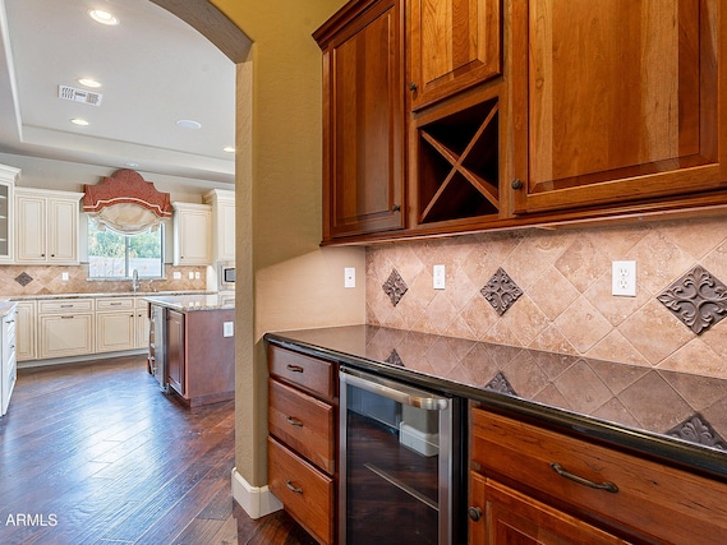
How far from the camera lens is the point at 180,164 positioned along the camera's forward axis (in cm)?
631

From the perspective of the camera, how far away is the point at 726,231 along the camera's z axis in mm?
1161

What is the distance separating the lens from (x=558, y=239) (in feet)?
5.07

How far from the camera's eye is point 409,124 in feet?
5.78

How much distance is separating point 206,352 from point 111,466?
4.32 ft

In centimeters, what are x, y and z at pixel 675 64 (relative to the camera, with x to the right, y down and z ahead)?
(75, -50, 101)

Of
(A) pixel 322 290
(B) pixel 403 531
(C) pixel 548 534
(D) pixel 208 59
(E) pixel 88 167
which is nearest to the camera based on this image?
(C) pixel 548 534

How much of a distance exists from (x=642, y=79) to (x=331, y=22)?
159cm

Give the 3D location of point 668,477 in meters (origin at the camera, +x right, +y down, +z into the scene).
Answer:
(0.56, 0.38, 0.77)

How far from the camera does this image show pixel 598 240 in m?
1.44

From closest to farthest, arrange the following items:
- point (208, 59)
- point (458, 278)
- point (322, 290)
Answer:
1. point (458, 278)
2. point (322, 290)
3. point (208, 59)

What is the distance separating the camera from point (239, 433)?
7.48ft

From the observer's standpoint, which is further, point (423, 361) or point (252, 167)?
point (252, 167)

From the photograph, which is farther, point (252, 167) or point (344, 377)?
point (252, 167)

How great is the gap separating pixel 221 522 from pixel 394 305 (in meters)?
1.36

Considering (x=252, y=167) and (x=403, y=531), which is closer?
(x=403, y=531)

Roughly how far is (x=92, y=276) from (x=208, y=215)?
1.90 metres

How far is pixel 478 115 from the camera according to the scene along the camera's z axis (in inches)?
62.0

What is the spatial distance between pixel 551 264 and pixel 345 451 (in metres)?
1.04

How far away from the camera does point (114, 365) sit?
5.63m

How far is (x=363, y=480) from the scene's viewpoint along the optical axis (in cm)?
154

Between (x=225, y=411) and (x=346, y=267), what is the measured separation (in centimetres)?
218

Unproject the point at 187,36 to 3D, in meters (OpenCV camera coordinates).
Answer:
(-1.31, -1.77, 3.22)
